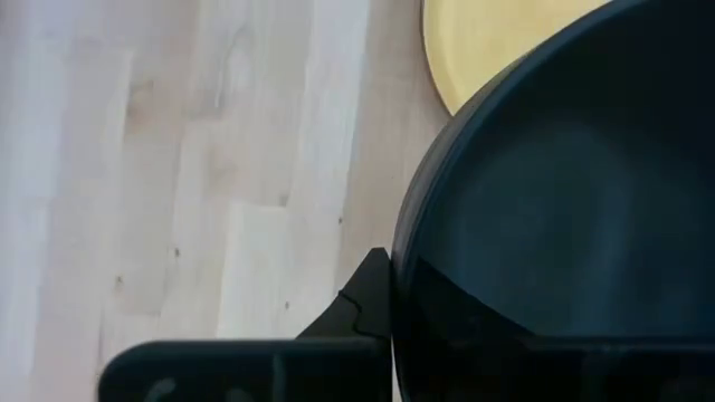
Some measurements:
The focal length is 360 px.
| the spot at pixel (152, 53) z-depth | 28.9 centimeters |
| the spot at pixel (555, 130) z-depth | 11.8 centimeters |
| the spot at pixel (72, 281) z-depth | 29.0 centimeters |
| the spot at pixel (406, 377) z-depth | 8.4 centimeters |
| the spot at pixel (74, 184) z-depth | 28.8 centimeters |
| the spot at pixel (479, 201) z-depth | 12.0 centimeters |
